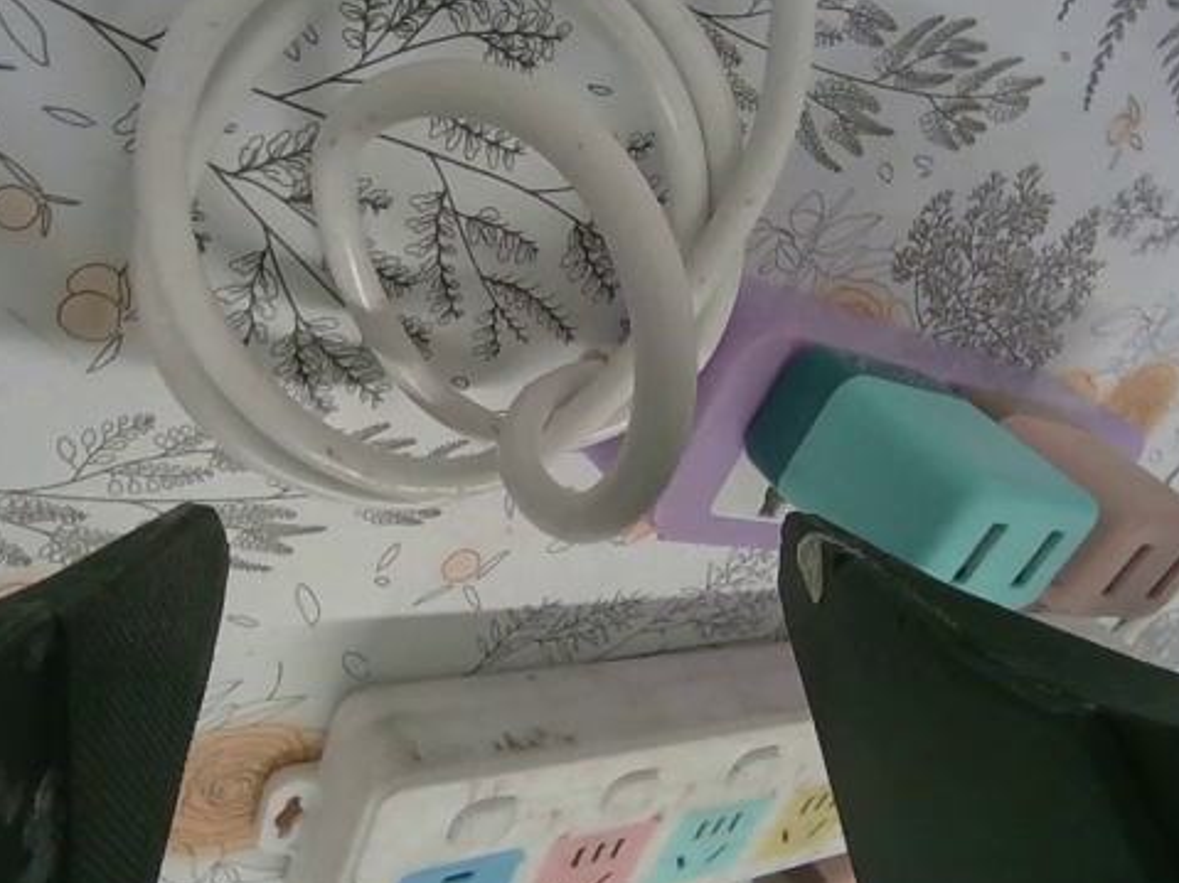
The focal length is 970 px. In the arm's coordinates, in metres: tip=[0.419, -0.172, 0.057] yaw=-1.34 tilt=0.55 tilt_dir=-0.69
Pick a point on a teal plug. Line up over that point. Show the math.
Teal plug: at (897, 461)
Spot straight below the gripper: (438, 449)
Offset right in the image ≈ 0.064 m
Offset up in the image ≈ 0.005 m
Image right, in the arm's axes = (cos(yaw), sin(yaw)) = (cos(-1.34), sin(-1.34)) = (0.229, -0.973)
Image up, in the arm's axes = (-sin(yaw), cos(yaw)) = (0.973, 0.229)
Move = offset right × image right + offset up × image up = 0.064 × (0.229, -0.973) + 0.005 × (0.973, 0.229) = (0.020, -0.061) m
New position = tip + move = (0.419, -0.172) + (0.020, -0.061) = (0.439, -0.233) m
Distance to move = √(0.020² + (-0.061)²) = 0.064 m
Already lined up (within 0.02 m)? 0.064 ≥ 0.02, so no
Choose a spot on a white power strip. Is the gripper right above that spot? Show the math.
White power strip: at (476, 810)
Spot straight below the gripper: (438, 449)
Offset right in the image ≈ 0.003 m
Offset up in the image ≈ -0.096 m
Image right, in the arm's axes = (cos(yaw), sin(yaw)) = (cos(-1.34), sin(-1.34)) = (0.229, -0.973)
Image up, in the arm's axes = (-sin(yaw), cos(yaw)) = (0.973, 0.229)
Move = offset right × image right + offset up × image up = 0.003 × (0.229, -0.973) + (-0.096) × (0.973, 0.229) = (-0.093, -0.025) m
New position = tip + move = (0.419, -0.172) + (-0.093, -0.025) = (0.326, -0.197) m
Distance to move = √((-0.093)² + (-0.025)²) = 0.096 m
Lined up (within 0.02 m)? 0.096 ≥ 0.02, so no
